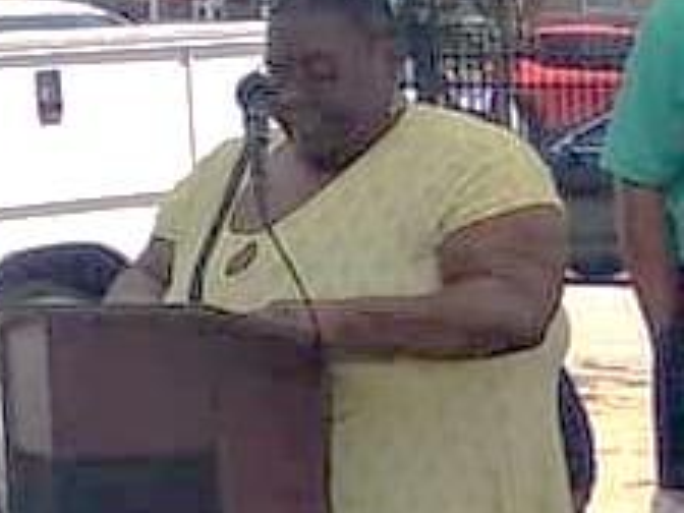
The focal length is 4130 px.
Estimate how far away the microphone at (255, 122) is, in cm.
590.1
